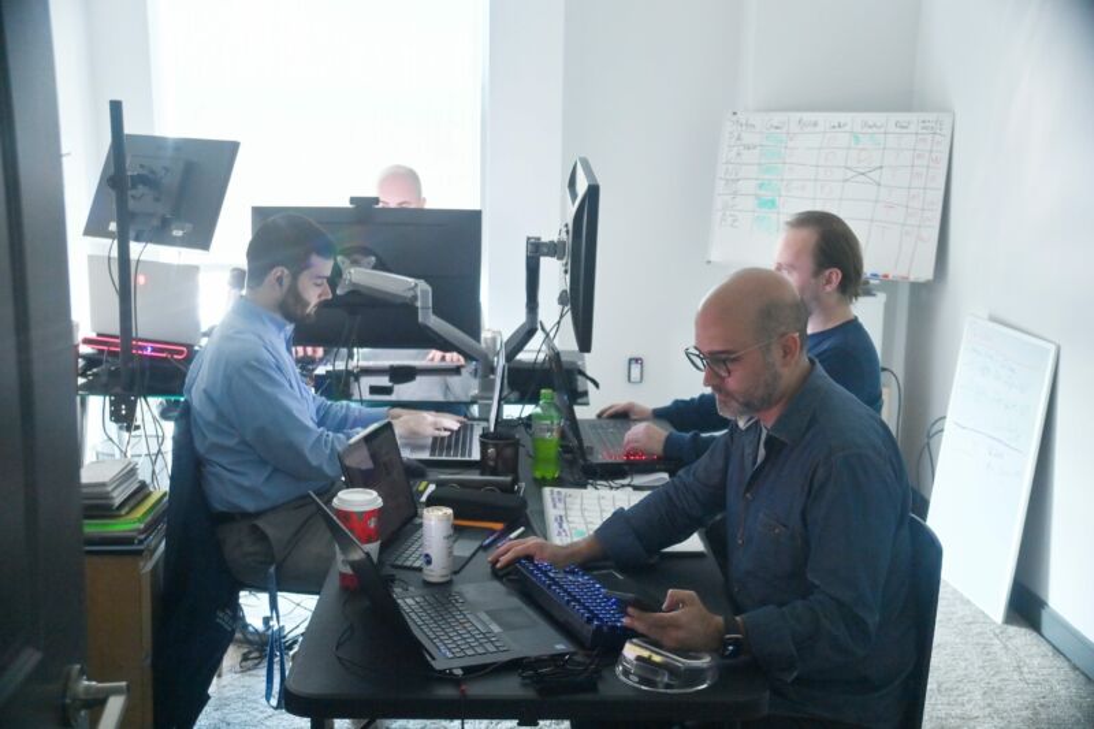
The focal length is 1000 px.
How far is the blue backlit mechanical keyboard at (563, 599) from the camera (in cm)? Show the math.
Edge pixels: (520, 559), (622, 644)
True size ≈ 20.1 cm
Apparent size = sqrt((622 - 520)^2 + (644 - 559)^2) = 133 px
Depth = focal length * true size / apparent size = 1000 * 20.1 / 133 = 151.1 cm
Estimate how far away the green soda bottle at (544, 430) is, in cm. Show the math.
Edge pixels: (546, 388), (546, 483)
True size ≈ 21.0 cm
Apparent size = 483 - 388 = 95 px
Depth = focal length * true size / apparent size = 1000 * 21.0 / 95 = 221.1 cm
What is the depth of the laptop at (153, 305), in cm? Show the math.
Edge pixels: (89, 300), (199, 300)
True size ≈ 33.5 cm
Apparent size = 199 - 89 = 110 px
Depth = focal length * true size / apparent size = 1000 * 33.5 / 110 = 304.5 cm
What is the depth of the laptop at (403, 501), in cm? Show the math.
Edge pixels: (360, 433), (457, 569)
True size ≈ 30.5 cm
Apparent size = sqrt((457 - 360)^2 + (569 - 433)^2) = 167 px
Depth = focal length * true size / apparent size = 1000 * 30.5 / 167 = 182.6 cm
